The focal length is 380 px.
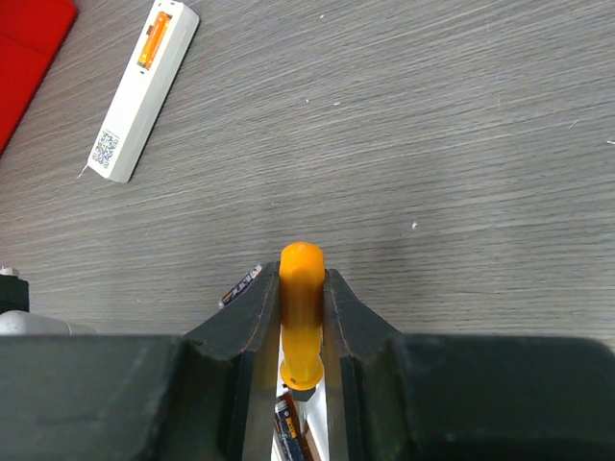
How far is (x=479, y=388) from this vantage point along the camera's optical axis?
31 millimetres

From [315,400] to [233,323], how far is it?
0.142 m

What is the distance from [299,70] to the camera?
0.817 ft

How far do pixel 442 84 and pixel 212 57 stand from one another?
17.7 cm

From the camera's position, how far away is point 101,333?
0.310 metres

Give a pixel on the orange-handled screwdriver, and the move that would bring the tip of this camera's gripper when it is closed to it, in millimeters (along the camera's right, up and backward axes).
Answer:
(303, 307), offset (1, -8, 21)

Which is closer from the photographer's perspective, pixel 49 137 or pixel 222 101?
pixel 222 101

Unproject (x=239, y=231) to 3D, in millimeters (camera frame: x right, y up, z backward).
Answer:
(-47, -1, -256)

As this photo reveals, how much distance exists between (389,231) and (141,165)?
0.711 feet

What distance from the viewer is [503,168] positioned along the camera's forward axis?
186mm

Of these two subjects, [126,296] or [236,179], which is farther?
[126,296]

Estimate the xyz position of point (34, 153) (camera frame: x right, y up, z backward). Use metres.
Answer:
(-0.289, 0.081, -0.392)

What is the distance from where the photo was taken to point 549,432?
0.095 ft

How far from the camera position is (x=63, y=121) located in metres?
0.373

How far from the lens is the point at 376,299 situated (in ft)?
0.681

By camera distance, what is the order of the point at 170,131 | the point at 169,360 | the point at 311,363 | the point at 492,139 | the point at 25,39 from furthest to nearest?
1. the point at 25,39
2. the point at 170,131
3. the point at 492,139
4. the point at 311,363
5. the point at 169,360

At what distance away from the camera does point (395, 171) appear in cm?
21.1

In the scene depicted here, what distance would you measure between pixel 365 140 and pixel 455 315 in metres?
0.109
